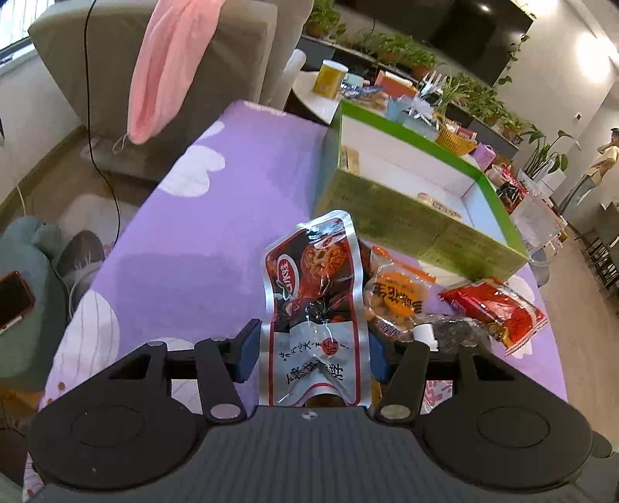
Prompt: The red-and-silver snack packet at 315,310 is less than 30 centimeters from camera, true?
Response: Yes

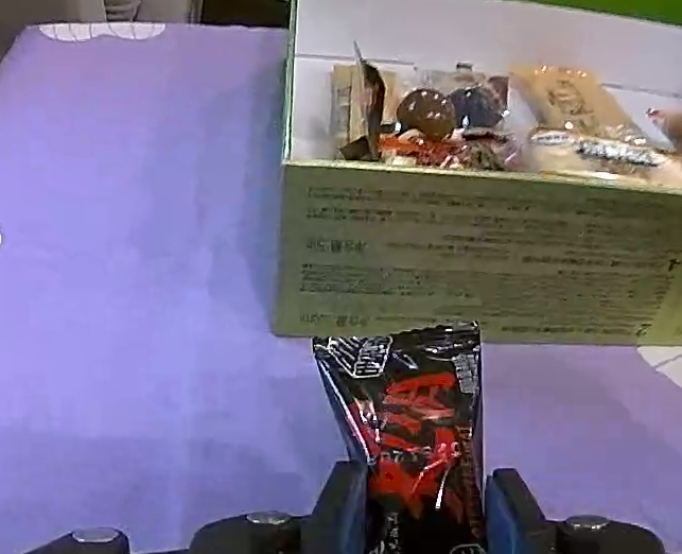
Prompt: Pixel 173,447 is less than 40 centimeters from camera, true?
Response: Yes

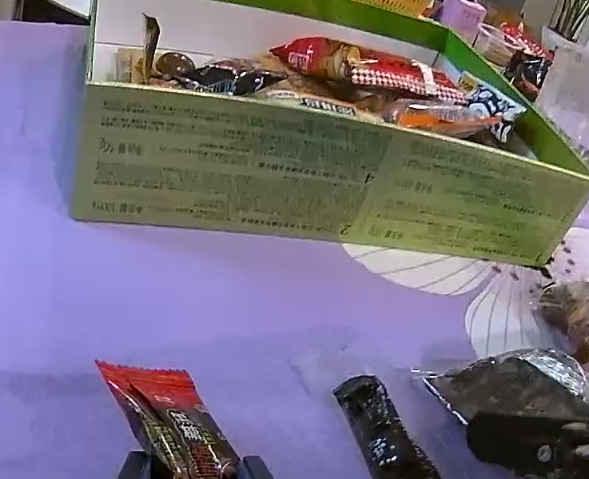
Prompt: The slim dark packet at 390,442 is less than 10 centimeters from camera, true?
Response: No

